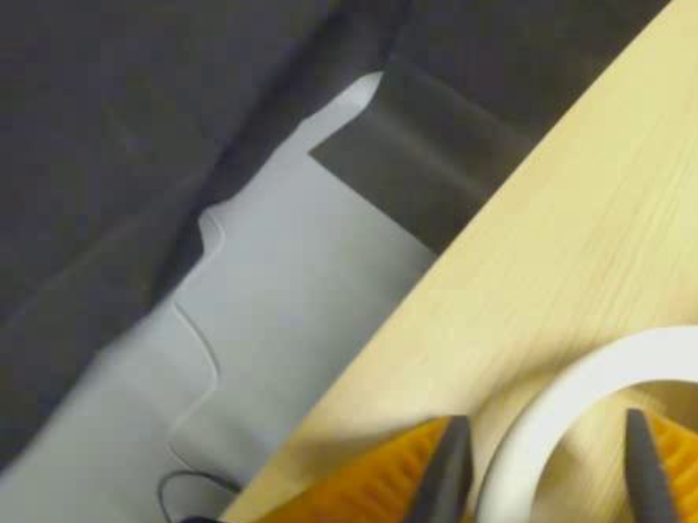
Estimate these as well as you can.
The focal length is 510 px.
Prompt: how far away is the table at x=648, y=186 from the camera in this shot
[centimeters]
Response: The z-distance from the camera to the table at x=648, y=186 is 23.7 centimeters.

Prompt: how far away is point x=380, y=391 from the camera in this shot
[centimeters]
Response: The z-distance from the camera to point x=380, y=391 is 18.4 centimeters.

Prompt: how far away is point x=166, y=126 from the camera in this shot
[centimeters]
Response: The z-distance from the camera to point x=166, y=126 is 66.7 centimeters.

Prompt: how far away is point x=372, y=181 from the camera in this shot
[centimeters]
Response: The z-distance from the camera to point x=372, y=181 is 106.5 centimeters.

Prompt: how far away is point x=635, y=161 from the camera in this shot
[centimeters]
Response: The z-distance from the camera to point x=635, y=161 is 24.4 centimeters.

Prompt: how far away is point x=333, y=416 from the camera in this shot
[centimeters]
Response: The z-distance from the camera to point x=333, y=416 is 18.0 centimeters.

